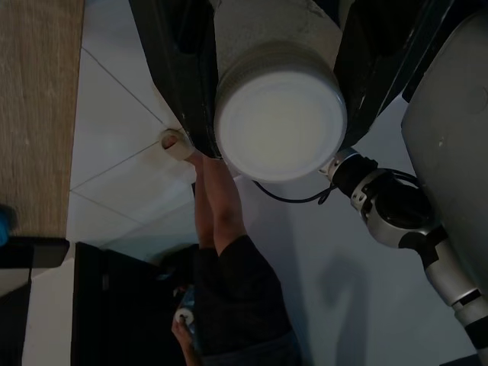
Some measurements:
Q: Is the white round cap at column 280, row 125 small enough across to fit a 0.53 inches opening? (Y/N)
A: N.
